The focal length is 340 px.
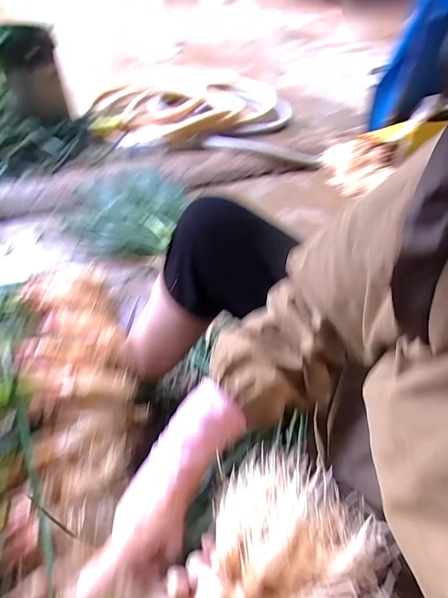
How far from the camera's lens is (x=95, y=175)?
1309 millimetres

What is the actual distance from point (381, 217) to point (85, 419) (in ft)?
1.538

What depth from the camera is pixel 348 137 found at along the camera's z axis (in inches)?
58.31

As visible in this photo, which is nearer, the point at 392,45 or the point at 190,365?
the point at 190,365

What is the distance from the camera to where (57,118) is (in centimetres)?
153.2

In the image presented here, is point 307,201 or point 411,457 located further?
point 307,201

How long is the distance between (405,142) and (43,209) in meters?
1.262

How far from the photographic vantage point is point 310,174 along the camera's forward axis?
54.97 inches

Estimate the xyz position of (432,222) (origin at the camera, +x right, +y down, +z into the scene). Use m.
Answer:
(0.094, -0.034, 0.154)

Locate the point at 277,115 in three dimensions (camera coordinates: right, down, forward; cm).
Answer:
(24.7, -85.4, 159.3)

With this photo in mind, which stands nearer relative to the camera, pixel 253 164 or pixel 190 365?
pixel 190 365

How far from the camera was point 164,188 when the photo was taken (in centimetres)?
132.4

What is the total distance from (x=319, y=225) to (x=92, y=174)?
87.9 centimetres

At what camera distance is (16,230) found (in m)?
1.118

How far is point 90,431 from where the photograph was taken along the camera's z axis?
1.620ft

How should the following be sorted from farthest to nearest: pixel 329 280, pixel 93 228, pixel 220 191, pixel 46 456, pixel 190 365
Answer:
1. pixel 220 191
2. pixel 93 228
3. pixel 190 365
4. pixel 46 456
5. pixel 329 280

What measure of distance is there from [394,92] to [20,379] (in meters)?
1.601

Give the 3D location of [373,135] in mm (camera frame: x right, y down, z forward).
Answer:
(551, -602, 1263)

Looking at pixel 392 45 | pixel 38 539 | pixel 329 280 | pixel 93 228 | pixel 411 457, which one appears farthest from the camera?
pixel 392 45

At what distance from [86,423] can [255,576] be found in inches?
13.46

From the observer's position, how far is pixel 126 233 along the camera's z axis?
1055 mm

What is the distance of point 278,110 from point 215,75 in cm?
69.6

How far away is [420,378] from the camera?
201 millimetres
